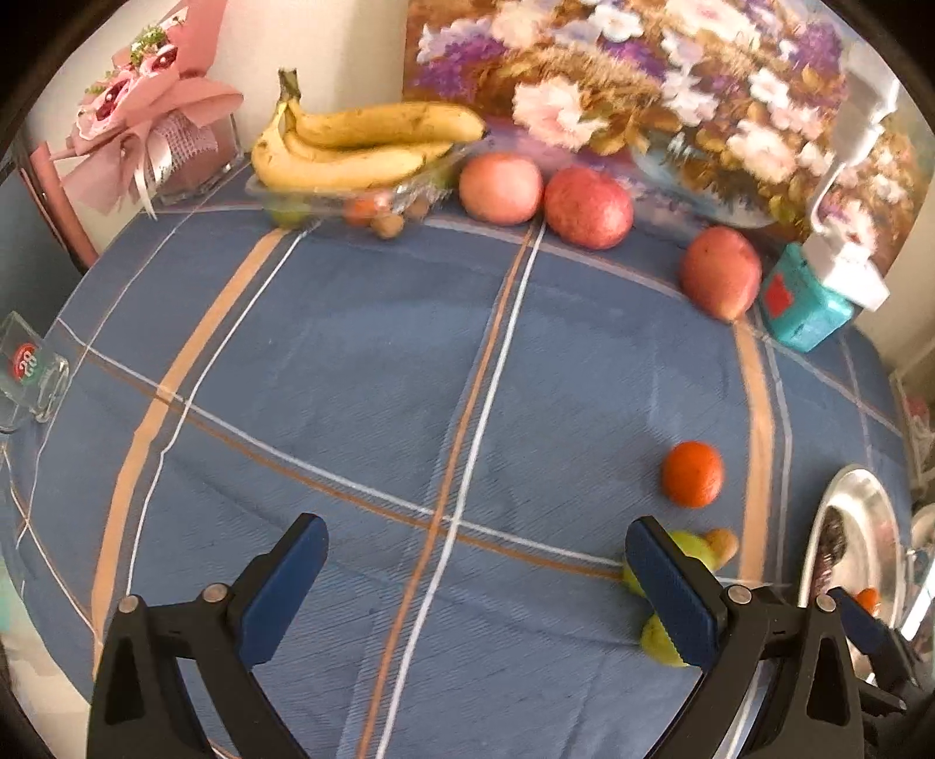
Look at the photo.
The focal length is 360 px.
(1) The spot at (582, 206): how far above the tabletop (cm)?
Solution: around 3.9 centimeters
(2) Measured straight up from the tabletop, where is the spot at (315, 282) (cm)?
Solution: around 0.0 centimeters
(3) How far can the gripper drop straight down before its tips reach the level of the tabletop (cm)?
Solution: around 5.3 centimeters
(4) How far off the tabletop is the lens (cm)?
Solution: around 18.6 centimeters
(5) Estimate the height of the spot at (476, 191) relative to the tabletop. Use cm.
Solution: around 3.0 centimeters
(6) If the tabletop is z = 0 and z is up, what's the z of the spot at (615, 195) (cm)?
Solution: around 5.0 centimeters
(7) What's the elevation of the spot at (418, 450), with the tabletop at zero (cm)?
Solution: around 0.0 centimeters
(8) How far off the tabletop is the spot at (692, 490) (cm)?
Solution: around 2.4 centimeters
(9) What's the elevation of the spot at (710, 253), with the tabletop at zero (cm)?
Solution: around 4.8 centimeters
